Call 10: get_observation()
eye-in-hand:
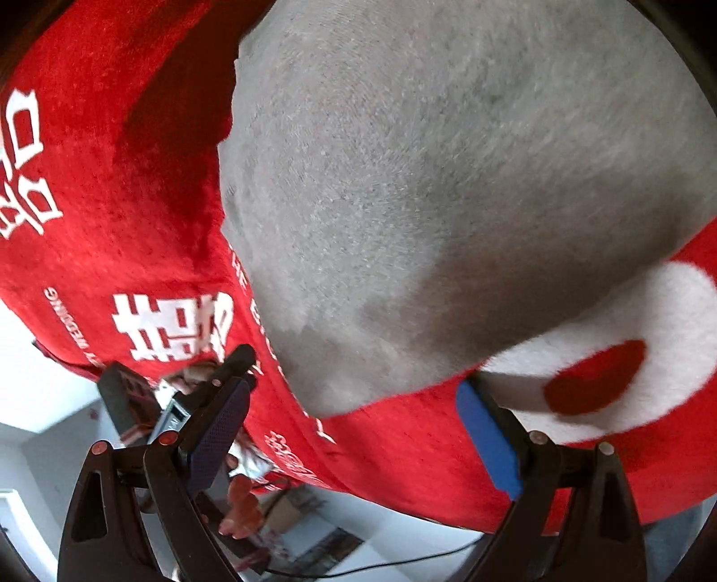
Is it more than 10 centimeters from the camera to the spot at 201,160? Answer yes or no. yes
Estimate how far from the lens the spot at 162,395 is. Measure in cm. ~78.6 centimeters
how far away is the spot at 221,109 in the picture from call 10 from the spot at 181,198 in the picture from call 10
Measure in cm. ~13.2 centimeters
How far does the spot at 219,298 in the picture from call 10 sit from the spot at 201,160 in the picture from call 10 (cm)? ~35.2 centimeters
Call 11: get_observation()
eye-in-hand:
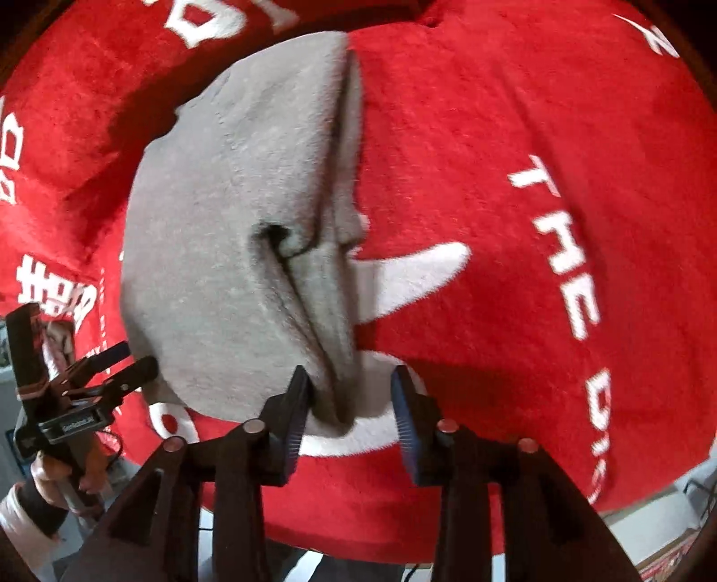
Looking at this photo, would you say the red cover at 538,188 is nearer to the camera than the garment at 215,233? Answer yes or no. yes
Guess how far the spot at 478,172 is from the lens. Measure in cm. ~12.1 centimeters
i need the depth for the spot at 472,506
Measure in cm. ~4.7 centimeters
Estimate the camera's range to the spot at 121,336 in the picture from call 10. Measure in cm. ~50.1 centimeters
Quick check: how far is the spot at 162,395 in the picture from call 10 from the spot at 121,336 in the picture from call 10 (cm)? ~39.8 centimeters
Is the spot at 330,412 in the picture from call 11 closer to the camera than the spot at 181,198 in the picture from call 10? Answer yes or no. yes
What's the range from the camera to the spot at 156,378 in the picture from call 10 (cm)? ~79.0 centimeters
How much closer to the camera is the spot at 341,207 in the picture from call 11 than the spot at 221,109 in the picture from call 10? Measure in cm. 6.6 centimeters
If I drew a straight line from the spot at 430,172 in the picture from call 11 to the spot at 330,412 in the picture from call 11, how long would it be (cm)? ~13.2 centimeters
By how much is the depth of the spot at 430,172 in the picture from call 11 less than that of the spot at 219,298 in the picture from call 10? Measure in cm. 41.5 centimeters
